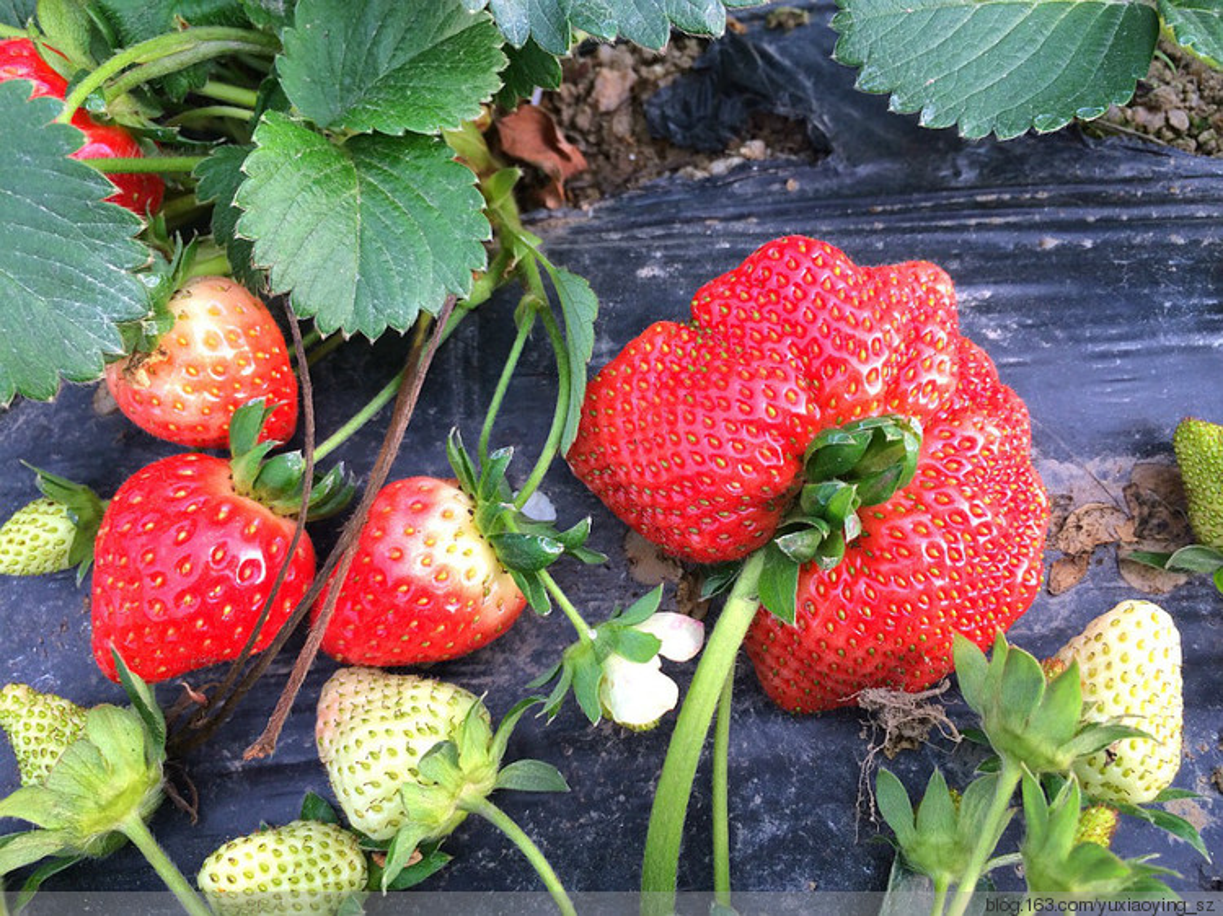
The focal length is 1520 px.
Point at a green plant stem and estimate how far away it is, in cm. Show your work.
Location: (693, 740)
Opposite edges: (644, 910), (752, 554)
Apparent span = √((752 − 644)² + (910 − 554)²) = 372 px
Real span ≈ 6.2 cm
Depth = focal length × real span ÷ apparent span = 1520 × 6.2 ÷ 372 = 25.3 cm
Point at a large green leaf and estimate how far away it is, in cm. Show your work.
Location: (361, 224)
Opposite edges: (243, 184), (481, 266)
Apparent span = √((481 − 243)² + (266 − 184)²) = 252 px
Real span ≈ 4.3 cm
Depth = focal length × real span ÷ apparent span = 1520 × 4.3 ÷ 252 = 25.9 cm
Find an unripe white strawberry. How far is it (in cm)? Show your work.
Location: (1130, 700)
Opposite edges: (1129, 602), (1134, 804)
Apparent span = √((1134 − 1129)² + (804 − 602)²) = 202 px
Real span ≈ 3.3 cm
Depth = focal length × real span ÷ apparent span = 1520 × 3.3 ÷ 202 = 24.8 cm
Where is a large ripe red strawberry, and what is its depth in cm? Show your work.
Location: (835, 387)
Opposite edges: (685, 325), (1005, 628)
Apparent span = √((1005 − 685)² + (628 − 325)²) = 441 px
Real span ≈ 7.5 cm
Depth = focal length × real span ÷ apparent span = 1520 × 7.5 ÷ 441 = 25.9 cm
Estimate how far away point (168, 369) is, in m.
0.266
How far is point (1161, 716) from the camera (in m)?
0.249
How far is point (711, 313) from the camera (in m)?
0.264
